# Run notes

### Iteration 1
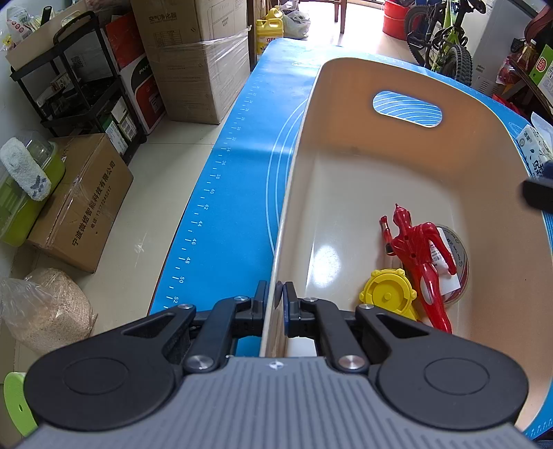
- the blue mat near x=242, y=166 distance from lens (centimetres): 27.9
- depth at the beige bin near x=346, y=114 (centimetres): 24.4
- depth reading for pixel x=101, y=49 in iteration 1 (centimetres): 53.0

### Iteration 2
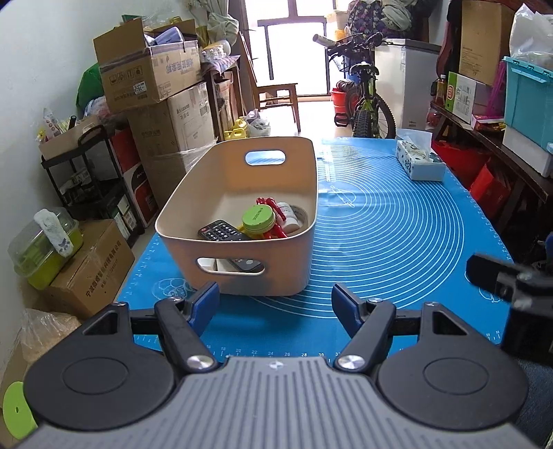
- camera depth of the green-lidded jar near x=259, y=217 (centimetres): 37.5
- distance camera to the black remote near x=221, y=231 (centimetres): 39.9
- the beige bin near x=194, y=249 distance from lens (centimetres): 28.0
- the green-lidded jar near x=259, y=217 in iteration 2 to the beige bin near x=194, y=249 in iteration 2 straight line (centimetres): 12.4
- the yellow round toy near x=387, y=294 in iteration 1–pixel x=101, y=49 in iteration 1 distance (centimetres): 95.3

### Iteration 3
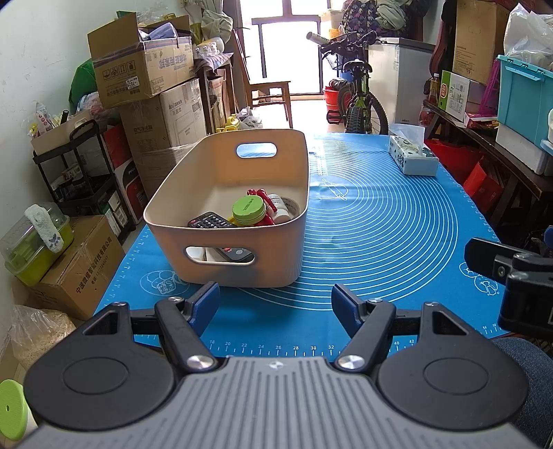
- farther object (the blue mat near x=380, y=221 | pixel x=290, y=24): pixel x=290, y=24
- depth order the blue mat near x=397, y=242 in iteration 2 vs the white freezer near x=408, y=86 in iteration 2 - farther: white freezer
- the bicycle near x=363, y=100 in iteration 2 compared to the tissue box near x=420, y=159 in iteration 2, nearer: tissue box
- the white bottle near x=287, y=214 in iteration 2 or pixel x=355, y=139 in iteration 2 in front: white bottle near x=287, y=214 in iteration 2
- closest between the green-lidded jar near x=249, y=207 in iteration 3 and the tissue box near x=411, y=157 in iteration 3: green-lidded jar
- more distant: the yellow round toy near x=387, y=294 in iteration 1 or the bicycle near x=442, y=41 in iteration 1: bicycle
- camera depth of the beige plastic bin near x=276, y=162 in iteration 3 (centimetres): 50.6
